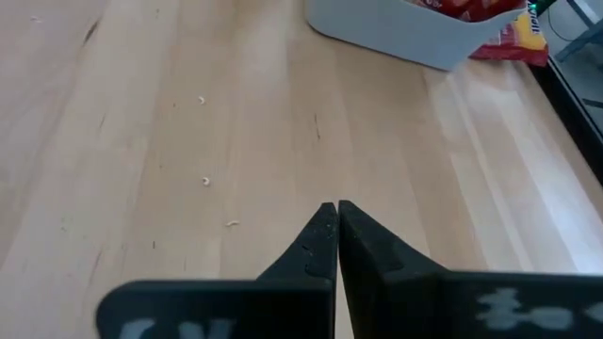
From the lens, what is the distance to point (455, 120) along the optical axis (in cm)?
29.4

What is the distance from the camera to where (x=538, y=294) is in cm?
3.5

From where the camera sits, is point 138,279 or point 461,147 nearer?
point 138,279

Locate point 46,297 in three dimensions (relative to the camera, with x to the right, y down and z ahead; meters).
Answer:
(-0.112, 0.057, 0.134)

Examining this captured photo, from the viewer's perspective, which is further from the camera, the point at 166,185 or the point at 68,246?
the point at 166,185

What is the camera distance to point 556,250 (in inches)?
9.83

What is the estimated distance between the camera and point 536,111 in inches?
13.78

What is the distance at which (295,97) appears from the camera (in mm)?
241

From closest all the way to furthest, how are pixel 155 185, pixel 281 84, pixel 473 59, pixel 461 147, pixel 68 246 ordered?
pixel 68 246, pixel 155 185, pixel 281 84, pixel 461 147, pixel 473 59

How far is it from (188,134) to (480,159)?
0.247 meters

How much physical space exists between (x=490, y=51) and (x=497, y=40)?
0.012m

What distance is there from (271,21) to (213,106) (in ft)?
0.387

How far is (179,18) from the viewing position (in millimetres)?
243

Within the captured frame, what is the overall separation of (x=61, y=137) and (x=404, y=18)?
0.274 metres

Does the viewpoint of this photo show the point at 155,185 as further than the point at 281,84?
No

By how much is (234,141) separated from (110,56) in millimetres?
103

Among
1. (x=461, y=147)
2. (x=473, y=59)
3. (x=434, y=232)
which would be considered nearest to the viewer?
(x=434, y=232)

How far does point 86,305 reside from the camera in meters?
0.137

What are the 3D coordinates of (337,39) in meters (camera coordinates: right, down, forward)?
(0.035, -0.126, 0.297)

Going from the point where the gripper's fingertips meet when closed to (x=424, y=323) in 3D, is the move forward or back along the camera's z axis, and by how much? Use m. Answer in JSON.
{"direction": "back", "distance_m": 0.067}

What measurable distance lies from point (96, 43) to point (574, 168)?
446 millimetres

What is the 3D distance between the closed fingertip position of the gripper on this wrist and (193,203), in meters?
0.098

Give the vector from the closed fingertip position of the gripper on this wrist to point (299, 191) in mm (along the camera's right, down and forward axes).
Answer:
(-12, -4, 92)

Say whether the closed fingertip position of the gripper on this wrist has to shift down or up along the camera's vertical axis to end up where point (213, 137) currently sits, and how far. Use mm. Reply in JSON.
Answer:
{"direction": "up", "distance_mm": 40}

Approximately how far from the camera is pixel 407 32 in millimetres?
284

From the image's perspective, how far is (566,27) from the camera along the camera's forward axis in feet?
9.065

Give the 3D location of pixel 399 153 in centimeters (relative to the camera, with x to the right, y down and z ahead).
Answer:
(8.0, -1.3, 24.7)
